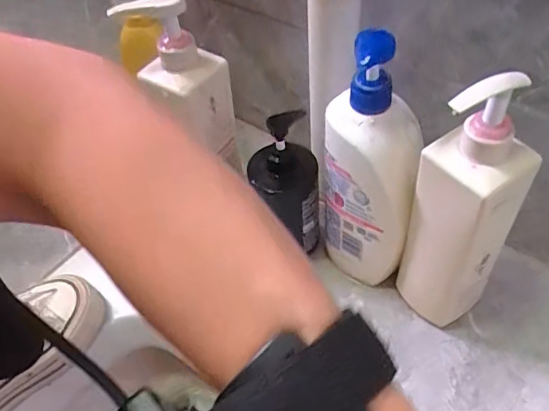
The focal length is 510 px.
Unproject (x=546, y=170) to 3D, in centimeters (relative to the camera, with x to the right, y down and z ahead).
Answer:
(24.9, -3.2, 46.9)

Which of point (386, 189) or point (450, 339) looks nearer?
point (386, 189)

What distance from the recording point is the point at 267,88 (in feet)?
2.27

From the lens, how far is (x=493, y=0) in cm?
42.4

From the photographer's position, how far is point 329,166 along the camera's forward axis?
49.6 cm

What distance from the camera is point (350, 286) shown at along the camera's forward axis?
0.58 metres

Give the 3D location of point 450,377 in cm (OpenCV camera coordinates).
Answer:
(17.3, 17.0, 50.5)

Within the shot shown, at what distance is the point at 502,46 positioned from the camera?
0.45 m

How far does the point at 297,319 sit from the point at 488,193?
27.9cm

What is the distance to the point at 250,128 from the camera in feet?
2.49

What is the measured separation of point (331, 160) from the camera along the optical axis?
0.48 meters

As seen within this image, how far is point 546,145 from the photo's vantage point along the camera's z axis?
45.3 cm

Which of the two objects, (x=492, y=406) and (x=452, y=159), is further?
(x=492, y=406)

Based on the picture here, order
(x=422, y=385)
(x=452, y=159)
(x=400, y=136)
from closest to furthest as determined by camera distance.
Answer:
1. (x=452, y=159)
2. (x=400, y=136)
3. (x=422, y=385)

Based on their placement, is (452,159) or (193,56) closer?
(452,159)

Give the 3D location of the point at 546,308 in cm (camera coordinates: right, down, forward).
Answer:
(28.5, 10.8, 53.9)

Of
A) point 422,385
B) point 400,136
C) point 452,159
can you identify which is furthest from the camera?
point 422,385

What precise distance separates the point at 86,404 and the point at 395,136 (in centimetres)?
46.1

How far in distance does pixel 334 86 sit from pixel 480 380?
1.075 feet

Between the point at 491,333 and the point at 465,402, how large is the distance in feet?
0.27

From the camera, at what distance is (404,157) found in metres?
0.45

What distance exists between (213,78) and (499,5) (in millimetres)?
258

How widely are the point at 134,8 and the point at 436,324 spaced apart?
0.43 metres
